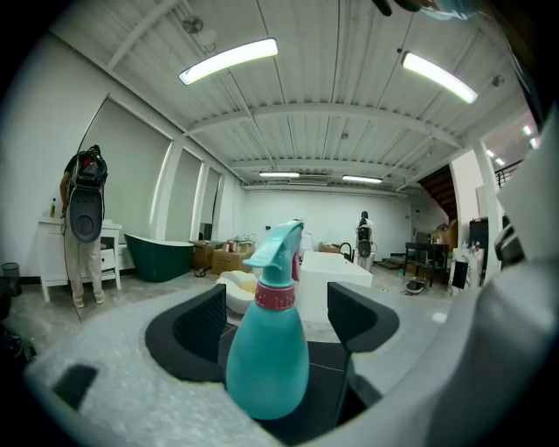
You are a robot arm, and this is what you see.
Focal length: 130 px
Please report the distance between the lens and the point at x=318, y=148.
The point at x=318, y=148 has a depth from the camera of 9.4 ft.
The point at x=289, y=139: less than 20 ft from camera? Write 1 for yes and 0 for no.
1
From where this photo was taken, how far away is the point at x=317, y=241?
From the viewpoint of this photo, the point at x=317, y=241 is 14.8 ft away.
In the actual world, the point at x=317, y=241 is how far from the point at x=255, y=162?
The segment joining the point at x=317, y=241 and the point at x=255, y=162 has a length of 10.7 ft.
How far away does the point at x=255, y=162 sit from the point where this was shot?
From the lens, the point at x=255, y=162 is about 11.8 ft away.
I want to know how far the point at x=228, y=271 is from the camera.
From the viewpoint of this photo, the point at x=228, y=271 is 7.4 ft away.
